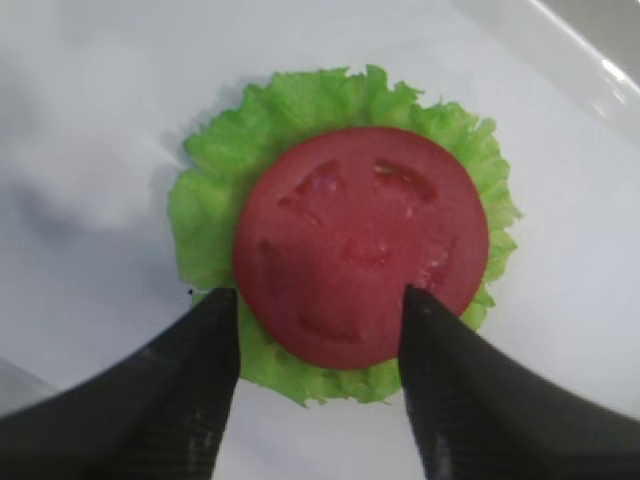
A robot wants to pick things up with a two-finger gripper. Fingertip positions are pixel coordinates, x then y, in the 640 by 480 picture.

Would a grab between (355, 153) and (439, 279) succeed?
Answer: No

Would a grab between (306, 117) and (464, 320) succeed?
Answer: Yes

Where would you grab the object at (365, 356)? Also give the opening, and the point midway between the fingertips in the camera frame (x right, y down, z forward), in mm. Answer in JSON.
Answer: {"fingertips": [[278, 123], [425, 333]], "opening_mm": 89, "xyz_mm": [11, 3, 167]}

